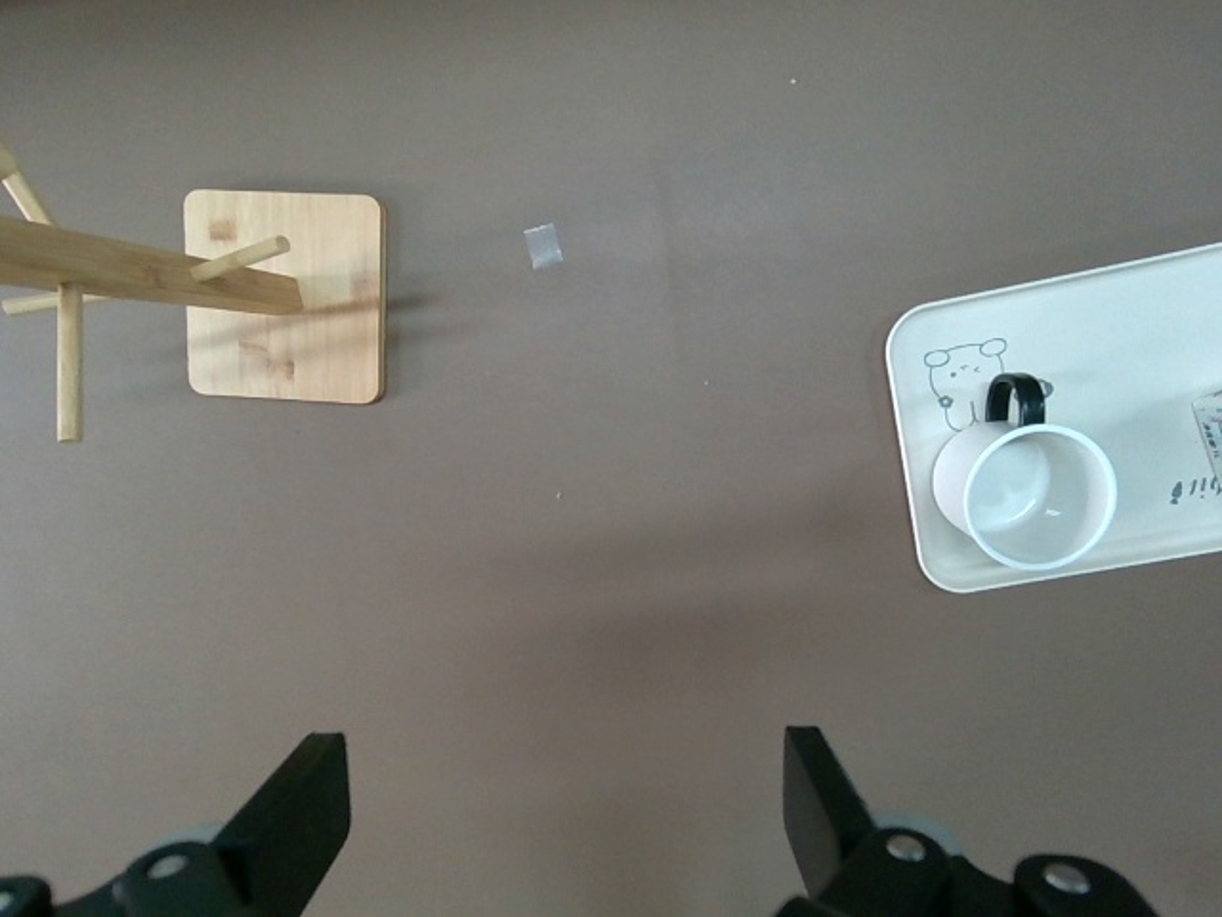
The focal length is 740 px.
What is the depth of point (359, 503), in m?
0.610
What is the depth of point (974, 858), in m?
0.599
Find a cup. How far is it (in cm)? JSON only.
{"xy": [1028, 488], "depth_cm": 55.7}
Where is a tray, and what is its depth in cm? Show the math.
Pixel: (1117, 339)
Endpoints: (1049, 278), (1096, 569)
Apparent span = √((1096 - 1049)² + (569 - 278)²) = 295 px
Real span ≈ 22.2 cm
Distance from the camera = focal length · real span / apparent span = 740 · 22.2 / 295 = 55.7 cm
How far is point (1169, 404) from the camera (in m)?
0.541
